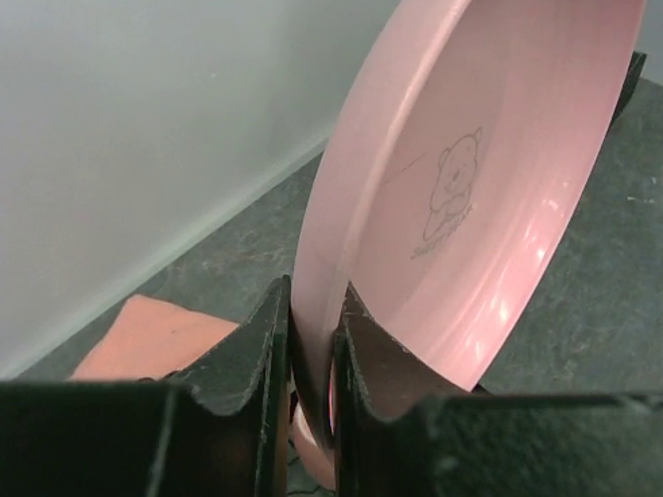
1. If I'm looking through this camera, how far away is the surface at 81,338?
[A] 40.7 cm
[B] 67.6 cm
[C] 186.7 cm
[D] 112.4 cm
[B]
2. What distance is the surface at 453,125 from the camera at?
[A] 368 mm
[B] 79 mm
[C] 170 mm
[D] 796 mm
[C]
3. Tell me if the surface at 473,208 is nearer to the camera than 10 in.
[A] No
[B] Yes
[B]
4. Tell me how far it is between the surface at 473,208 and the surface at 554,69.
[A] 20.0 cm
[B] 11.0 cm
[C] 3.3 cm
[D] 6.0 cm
[D]
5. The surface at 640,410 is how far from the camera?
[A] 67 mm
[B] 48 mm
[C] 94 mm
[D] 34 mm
[D]
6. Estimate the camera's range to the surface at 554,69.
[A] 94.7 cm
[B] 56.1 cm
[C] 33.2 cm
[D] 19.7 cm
[D]
